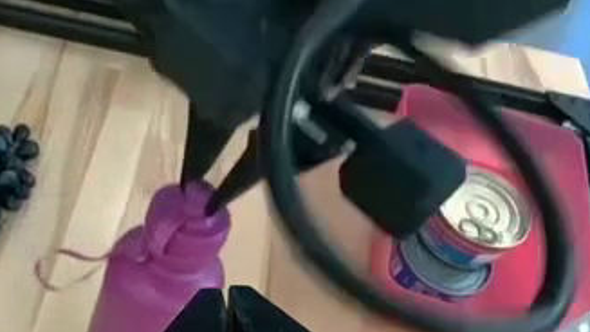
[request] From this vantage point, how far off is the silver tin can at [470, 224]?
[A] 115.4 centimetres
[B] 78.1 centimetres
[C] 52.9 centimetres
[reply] [C]
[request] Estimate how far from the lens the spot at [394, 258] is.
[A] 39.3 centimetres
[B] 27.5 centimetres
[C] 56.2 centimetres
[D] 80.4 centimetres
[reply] [C]
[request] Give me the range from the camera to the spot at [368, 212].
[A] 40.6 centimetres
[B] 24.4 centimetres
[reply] [B]
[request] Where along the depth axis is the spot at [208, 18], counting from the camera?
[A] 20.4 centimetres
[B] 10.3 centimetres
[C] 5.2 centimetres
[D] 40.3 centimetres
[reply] [A]
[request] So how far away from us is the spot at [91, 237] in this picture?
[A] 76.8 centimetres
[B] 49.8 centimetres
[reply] [B]
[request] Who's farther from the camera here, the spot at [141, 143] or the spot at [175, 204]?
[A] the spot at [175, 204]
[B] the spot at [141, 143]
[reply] [B]
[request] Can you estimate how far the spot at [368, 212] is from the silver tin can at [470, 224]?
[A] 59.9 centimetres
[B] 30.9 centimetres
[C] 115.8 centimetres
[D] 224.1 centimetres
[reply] [B]
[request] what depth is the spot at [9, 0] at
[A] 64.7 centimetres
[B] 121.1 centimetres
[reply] [A]
